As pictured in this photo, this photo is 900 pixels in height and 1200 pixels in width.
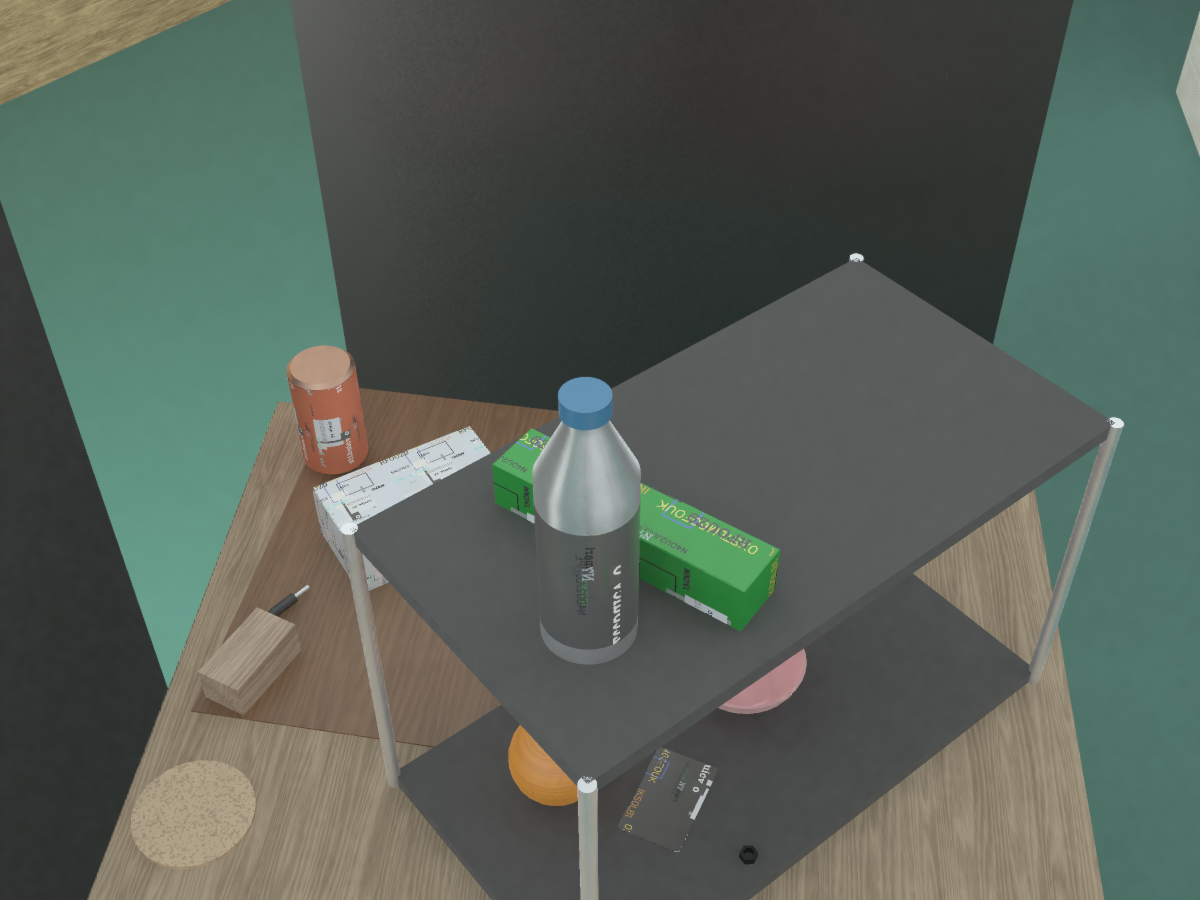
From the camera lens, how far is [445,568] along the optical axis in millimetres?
977

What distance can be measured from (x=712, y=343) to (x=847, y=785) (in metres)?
0.38

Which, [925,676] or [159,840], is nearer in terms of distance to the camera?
[159,840]

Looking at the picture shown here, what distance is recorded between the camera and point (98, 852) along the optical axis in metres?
1.77

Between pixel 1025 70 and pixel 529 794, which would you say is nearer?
pixel 529 794

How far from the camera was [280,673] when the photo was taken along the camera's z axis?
1.30 meters

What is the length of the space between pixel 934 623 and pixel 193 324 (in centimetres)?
191.2

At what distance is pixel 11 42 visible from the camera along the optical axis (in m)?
3.39

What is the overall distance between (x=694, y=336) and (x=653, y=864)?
822 millimetres

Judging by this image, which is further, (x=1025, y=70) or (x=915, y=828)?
(x=1025, y=70)

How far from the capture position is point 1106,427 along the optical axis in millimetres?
1074

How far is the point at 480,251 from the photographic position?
1.76 metres

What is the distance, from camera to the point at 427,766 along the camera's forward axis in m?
1.21

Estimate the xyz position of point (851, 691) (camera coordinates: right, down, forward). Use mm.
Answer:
(218, 210, 1265)

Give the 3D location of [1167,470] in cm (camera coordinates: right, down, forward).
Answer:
(98.5, 3.6, 252.8)

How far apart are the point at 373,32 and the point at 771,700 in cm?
83.6

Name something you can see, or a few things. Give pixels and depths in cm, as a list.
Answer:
- block [250,661]: 126.2 cm
- card [668,799]: 118.6 cm

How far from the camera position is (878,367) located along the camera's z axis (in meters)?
1.12
